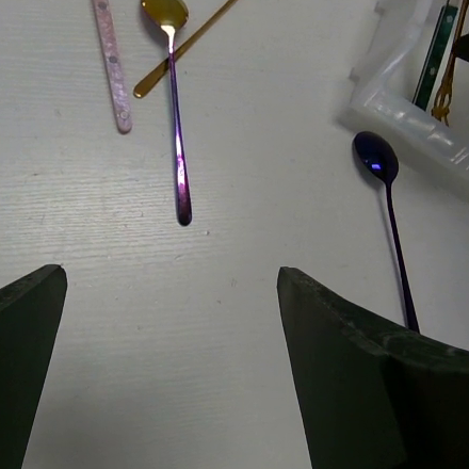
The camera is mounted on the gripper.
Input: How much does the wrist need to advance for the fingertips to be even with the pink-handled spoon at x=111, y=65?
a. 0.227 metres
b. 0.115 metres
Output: a
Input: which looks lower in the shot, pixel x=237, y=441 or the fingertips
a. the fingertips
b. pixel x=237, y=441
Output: b
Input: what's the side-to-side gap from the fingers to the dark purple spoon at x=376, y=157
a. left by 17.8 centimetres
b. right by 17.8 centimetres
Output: b
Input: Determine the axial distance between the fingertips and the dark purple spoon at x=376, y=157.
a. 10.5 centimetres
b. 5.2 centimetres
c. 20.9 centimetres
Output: c
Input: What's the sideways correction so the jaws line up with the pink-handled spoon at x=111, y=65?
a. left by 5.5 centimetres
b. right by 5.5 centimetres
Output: a
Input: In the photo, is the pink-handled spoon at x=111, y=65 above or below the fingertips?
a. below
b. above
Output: b
